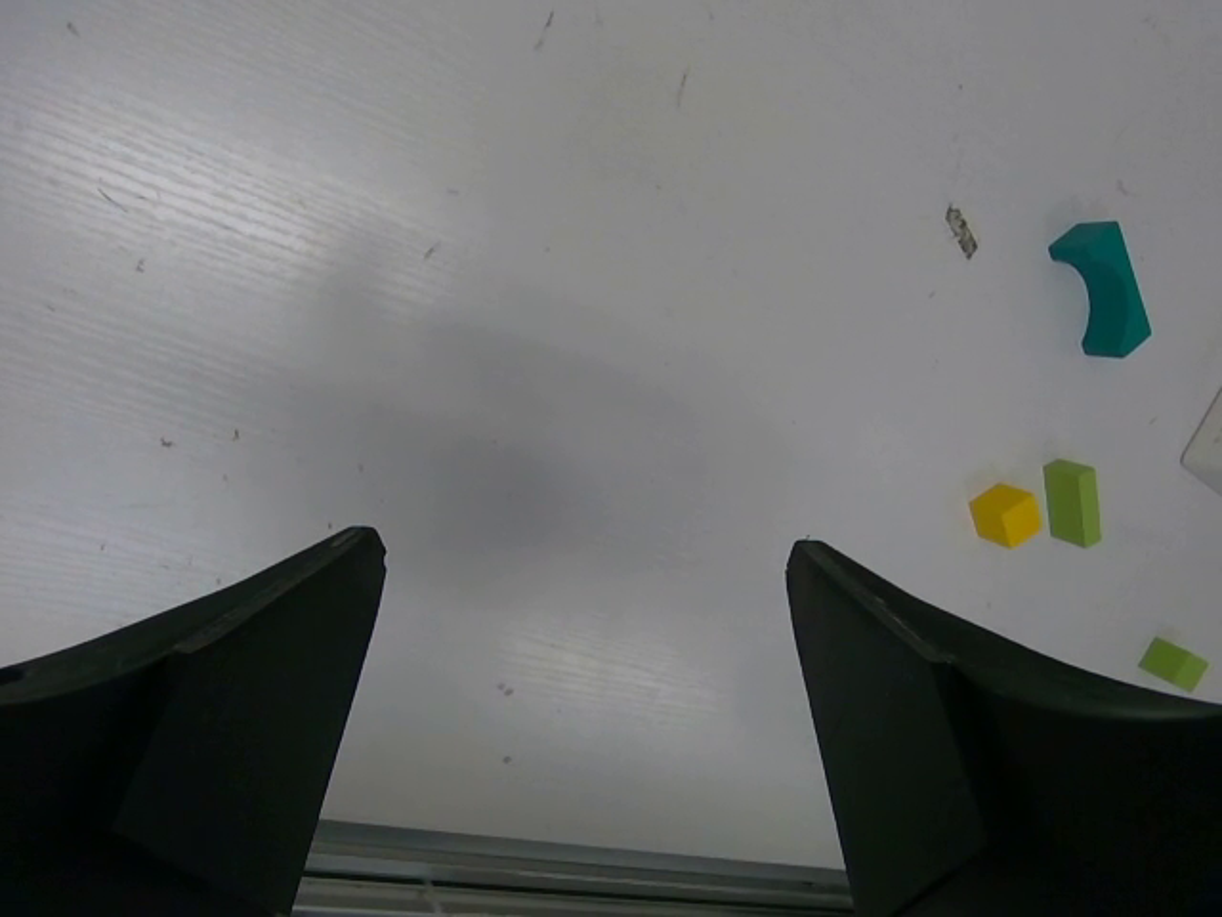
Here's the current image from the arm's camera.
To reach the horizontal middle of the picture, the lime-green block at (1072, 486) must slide left.
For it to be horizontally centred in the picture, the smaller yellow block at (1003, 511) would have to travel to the left.
